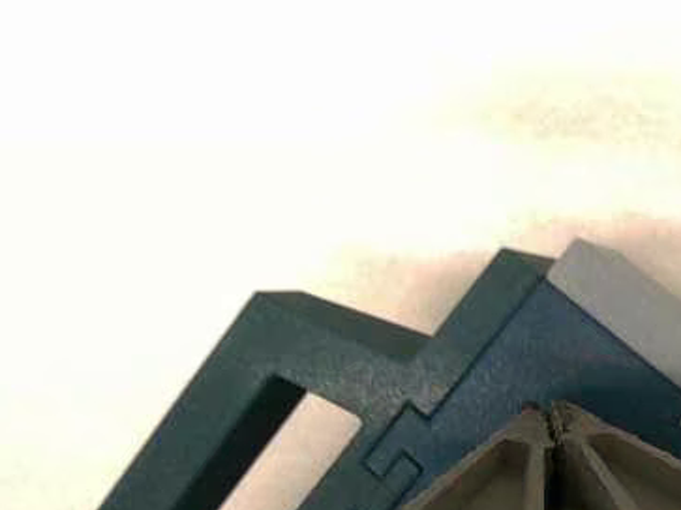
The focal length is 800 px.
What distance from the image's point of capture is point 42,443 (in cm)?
31.9

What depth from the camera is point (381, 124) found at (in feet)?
0.87

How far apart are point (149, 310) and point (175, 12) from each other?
106 mm

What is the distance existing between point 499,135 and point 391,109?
0.04 metres

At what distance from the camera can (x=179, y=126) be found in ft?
0.98

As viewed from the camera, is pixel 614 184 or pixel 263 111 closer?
pixel 614 184

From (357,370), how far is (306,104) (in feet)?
0.42

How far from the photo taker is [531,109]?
24.3 centimetres

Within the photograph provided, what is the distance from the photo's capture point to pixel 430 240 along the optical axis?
0.840 ft

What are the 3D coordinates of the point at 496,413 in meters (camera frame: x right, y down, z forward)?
(0.032, 0.032, 0.159)

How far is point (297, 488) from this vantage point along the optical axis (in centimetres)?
27.5

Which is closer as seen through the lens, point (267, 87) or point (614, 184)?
point (614, 184)

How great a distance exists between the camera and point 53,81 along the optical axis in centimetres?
32.3

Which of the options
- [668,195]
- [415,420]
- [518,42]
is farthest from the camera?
[518,42]

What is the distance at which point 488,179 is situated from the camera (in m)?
0.25

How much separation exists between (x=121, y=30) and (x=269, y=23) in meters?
0.06

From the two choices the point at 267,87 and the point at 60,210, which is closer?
the point at 267,87

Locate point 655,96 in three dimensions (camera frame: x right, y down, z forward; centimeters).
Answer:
(9.4, -4.8, 22.7)

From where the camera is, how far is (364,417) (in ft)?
0.56

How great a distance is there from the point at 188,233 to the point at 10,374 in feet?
0.30

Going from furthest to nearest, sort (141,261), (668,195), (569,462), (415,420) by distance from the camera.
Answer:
1. (141,261)
2. (668,195)
3. (415,420)
4. (569,462)

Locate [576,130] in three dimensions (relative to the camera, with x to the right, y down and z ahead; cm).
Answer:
(7.2, -3.8, 23.7)

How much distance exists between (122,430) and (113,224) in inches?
2.92
